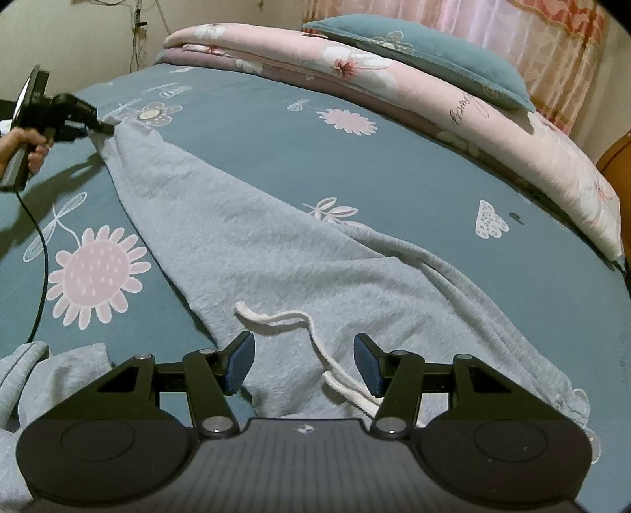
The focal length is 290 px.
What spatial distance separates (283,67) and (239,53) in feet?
0.710

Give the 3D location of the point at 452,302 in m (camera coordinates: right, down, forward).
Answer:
(0.166, 0.036, 0.304)

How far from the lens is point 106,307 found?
0.241m

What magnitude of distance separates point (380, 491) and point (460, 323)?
299 mm

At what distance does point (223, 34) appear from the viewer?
0.806 metres

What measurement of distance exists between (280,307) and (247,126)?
0.432 meters

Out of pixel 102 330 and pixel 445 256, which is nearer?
pixel 102 330

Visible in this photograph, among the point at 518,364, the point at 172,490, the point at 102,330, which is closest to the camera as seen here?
the point at 172,490

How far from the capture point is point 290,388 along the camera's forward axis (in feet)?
0.679

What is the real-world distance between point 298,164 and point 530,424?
458 mm

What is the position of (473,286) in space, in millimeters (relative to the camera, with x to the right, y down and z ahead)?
(199, 19, 310)

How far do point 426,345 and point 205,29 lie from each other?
1.316 m

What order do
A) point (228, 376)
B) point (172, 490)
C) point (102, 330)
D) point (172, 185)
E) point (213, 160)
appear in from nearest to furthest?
point (172, 490) < point (228, 376) < point (102, 330) < point (172, 185) < point (213, 160)

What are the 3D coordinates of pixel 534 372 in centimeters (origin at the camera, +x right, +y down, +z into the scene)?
(27.1, 12.1, 25.4)

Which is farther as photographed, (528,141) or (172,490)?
(528,141)

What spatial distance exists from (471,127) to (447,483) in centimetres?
73.9

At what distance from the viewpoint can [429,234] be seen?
1.247 feet

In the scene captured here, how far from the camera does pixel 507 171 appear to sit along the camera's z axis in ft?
1.913

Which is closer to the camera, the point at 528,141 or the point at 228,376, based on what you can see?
the point at 228,376

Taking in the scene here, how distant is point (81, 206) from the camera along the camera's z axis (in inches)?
12.74

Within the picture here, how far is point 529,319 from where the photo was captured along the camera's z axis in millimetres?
307

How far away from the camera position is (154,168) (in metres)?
0.364

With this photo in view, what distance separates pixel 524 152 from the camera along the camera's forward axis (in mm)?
508
